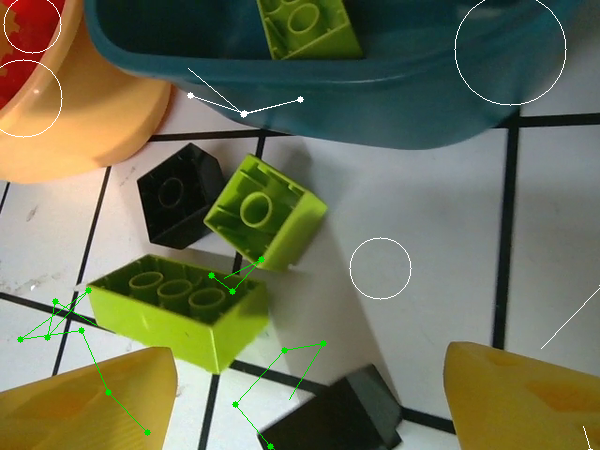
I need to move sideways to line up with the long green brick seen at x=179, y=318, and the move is 4.1 centimetres to the left.
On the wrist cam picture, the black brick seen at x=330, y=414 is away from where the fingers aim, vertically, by 2.0 centimetres down.
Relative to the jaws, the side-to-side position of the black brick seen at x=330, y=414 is 0.7 centimetres to the right.
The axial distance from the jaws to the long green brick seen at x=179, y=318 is 2.6 centimetres.
